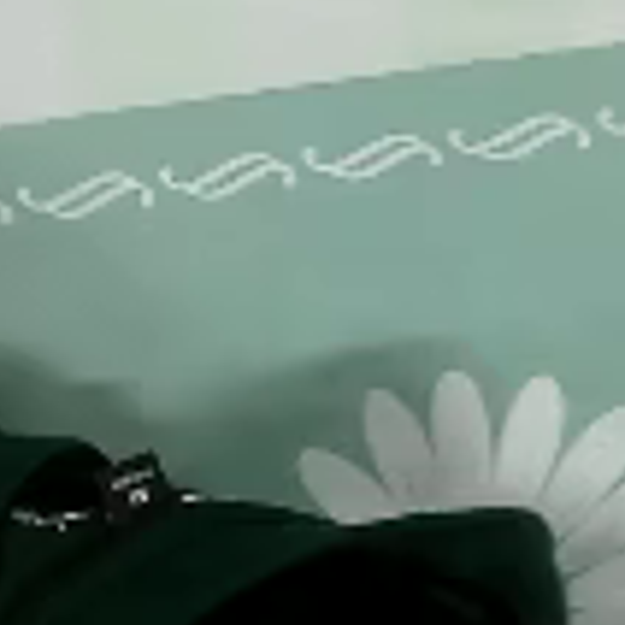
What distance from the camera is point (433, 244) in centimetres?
33.4

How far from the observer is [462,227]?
333 millimetres

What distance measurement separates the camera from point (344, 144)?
334 mm

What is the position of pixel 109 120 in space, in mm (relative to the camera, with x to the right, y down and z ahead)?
(-50, -47, 338)

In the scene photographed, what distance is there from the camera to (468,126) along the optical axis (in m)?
0.332

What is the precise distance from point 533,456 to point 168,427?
0.093 m

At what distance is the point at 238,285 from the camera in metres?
0.339

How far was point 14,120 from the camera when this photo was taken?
340 millimetres

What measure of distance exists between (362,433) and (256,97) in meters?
0.087

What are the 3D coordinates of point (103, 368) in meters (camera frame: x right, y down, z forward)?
(-0.053, 0.014, 0.344)

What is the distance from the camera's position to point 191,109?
33.7cm

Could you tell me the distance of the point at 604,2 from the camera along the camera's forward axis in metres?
0.327

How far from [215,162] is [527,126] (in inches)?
3.02

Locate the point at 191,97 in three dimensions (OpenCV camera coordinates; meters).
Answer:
(-0.029, -0.052, 0.336)

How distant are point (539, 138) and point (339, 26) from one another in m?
0.055

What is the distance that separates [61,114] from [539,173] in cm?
11.8

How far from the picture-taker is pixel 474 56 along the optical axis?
33.0 cm

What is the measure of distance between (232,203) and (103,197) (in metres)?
0.032
